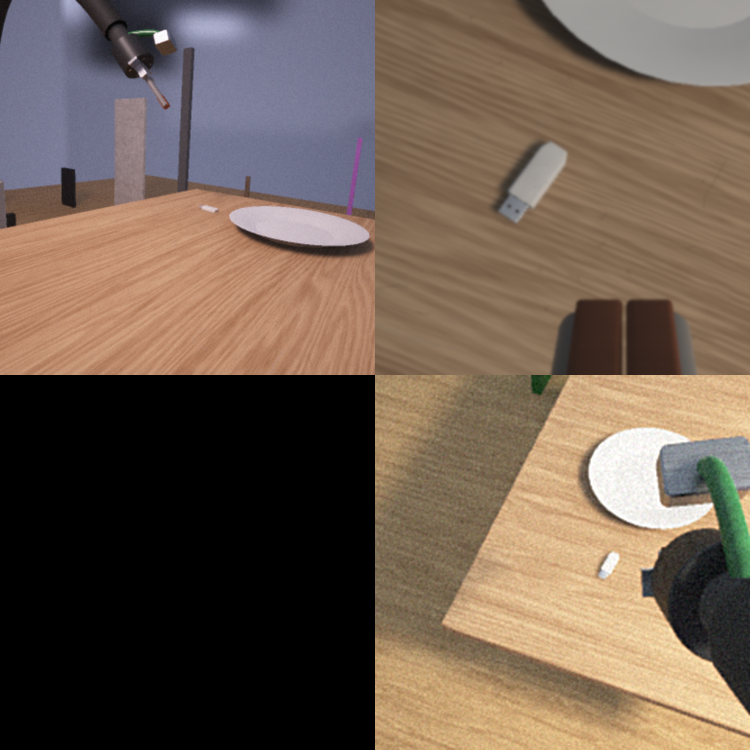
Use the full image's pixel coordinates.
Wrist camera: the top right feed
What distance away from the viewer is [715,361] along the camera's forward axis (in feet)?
1.098

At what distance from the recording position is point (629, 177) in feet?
1.199

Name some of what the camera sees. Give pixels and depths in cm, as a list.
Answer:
- plug (533,182): 35.4 cm

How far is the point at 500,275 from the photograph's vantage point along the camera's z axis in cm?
34.6

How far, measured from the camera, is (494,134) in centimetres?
37.1

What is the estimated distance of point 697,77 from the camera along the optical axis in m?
0.364

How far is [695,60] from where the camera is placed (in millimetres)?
374
